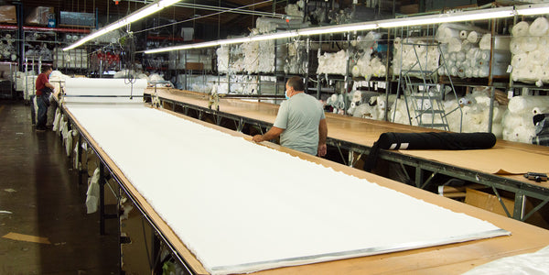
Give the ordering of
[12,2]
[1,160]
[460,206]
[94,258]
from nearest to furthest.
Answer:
[460,206]
[94,258]
[1,160]
[12,2]

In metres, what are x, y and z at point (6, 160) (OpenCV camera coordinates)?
(-4.66, 0.41, 8.31)

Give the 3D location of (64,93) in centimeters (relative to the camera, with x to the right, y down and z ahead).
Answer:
(-379, -78, 860)

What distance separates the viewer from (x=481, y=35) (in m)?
7.09

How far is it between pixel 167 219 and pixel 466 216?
146cm

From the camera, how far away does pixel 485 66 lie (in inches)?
268

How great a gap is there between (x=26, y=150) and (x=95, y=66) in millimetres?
8069

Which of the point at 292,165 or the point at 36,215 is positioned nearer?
the point at 292,165

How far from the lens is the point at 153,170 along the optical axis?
3258 mm

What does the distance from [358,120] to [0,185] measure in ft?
17.9

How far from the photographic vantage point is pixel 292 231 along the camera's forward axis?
81.4 inches

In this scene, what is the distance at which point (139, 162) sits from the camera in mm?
3510

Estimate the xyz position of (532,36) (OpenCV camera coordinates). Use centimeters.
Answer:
(328, -128, 605)

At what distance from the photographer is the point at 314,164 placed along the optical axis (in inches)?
145

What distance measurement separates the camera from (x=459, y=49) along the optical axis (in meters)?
7.28

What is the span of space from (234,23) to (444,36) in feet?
49.0

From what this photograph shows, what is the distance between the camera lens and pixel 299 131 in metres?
5.05

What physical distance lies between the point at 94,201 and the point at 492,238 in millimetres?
3973

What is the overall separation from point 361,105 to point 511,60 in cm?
360

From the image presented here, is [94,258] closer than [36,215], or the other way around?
[94,258]

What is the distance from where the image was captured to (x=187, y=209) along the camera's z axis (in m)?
2.34

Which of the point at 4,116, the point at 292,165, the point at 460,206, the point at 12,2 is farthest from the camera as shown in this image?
the point at 12,2

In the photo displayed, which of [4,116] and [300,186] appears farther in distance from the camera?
[4,116]
